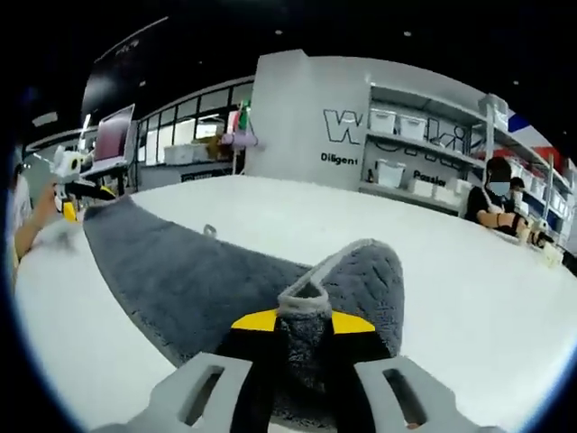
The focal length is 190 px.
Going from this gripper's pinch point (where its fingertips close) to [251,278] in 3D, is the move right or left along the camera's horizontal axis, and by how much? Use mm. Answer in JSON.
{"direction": "left", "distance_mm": 62}

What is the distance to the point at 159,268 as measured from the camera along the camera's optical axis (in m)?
0.172

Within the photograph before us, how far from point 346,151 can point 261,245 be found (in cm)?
243.2

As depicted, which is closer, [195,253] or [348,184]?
[195,253]

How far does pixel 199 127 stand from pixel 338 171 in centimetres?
351.2

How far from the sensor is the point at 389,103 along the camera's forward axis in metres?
1.928

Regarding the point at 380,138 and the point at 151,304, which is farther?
the point at 380,138

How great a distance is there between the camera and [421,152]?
201.3cm

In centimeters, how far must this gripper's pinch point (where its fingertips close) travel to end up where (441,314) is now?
15.6

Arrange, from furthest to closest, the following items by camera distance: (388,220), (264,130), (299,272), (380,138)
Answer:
1. (264,130)
2. (380,138)
3. (388,220)
4. (299,272)

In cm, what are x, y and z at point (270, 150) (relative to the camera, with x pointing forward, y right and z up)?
(256.3, -42.0, 107.3)

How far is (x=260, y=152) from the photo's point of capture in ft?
8.496

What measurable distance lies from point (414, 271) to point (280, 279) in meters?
0.195

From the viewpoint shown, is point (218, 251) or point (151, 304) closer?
point (151, 304)

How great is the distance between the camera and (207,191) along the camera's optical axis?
602 mm

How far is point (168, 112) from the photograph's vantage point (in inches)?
152.62

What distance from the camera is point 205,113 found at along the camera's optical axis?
3492mm

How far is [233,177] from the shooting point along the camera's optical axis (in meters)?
0.994

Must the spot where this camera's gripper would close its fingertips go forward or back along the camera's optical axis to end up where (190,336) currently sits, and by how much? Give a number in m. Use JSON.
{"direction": "back", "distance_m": 0.021}

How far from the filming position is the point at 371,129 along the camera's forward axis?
66.25 inches

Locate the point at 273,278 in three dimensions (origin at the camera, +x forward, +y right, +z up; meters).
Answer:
(0.195, -0.027, -0.056)

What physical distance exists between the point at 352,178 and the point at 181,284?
8.309ft

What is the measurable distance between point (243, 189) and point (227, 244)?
464 millimetres

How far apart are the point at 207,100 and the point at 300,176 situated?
316.1cm

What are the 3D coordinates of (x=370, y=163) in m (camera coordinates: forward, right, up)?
(2.297, 0.940, 0.808)

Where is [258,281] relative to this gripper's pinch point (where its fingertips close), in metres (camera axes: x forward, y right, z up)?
(0.058, -0.053, -0.002)

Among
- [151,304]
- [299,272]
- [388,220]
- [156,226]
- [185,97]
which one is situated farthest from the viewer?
[185,97]
